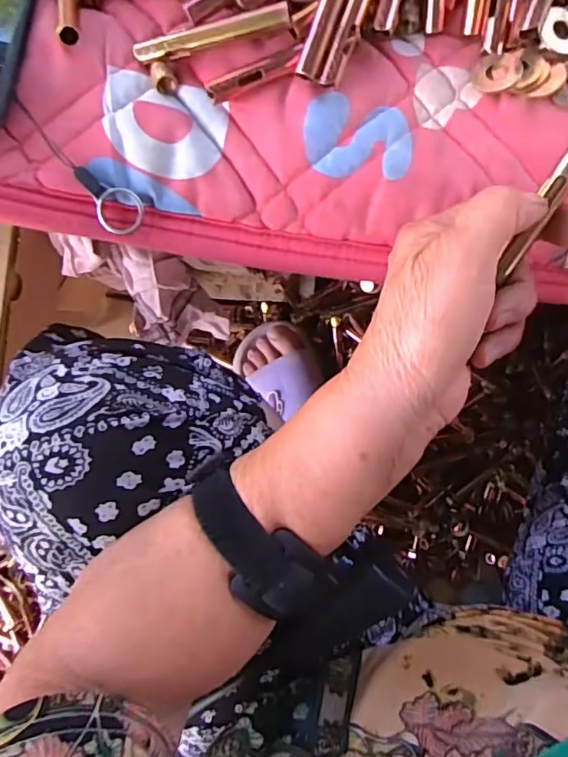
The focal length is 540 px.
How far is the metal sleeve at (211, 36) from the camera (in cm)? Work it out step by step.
Edges: (133, 56), (288, 13)
Physical size ≈ 8.3 cm
Size in pixels = √((288 − 133)² + (56 − 13)²) = 161 px
Depth = focal length × physical size ÷ size in pixels = 540 × 8.3 ÷ 161 = 27.8 cm
